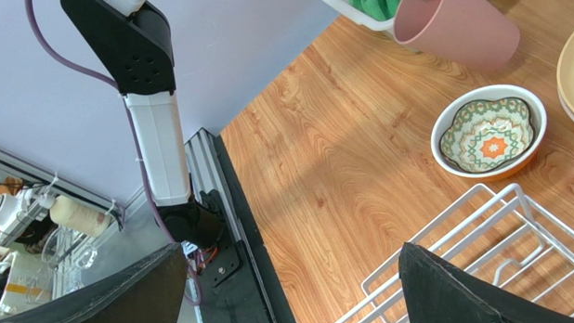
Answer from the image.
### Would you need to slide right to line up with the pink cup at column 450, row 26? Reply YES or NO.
YES

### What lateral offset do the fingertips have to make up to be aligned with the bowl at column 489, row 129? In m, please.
0.232m right

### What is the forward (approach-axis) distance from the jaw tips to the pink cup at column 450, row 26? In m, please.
0.344m

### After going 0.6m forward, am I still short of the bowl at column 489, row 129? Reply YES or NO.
NO

